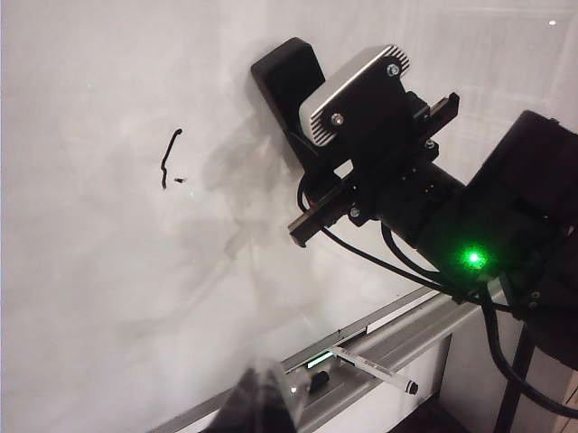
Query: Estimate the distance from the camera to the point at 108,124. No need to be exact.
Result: 11 inches
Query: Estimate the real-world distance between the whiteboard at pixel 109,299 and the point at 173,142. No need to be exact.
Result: 5 inches
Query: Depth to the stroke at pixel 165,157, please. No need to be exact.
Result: 13 inches
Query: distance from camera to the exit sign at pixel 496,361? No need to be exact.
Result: no exit sign visible
